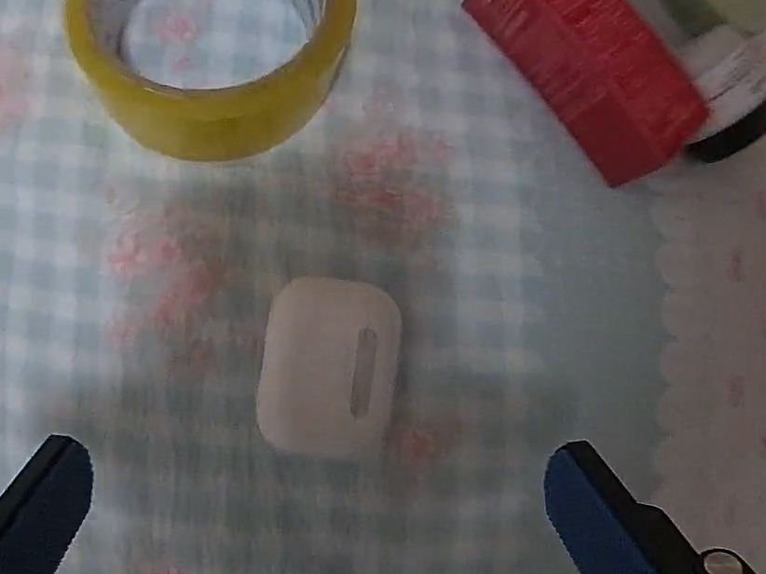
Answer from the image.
the small white case width, estimated: 4.5 centimetres.
Euclidean the small white case seen at (x=328, y=376)–the red box seen at (x=602, y=70): 14.6 centimetres.
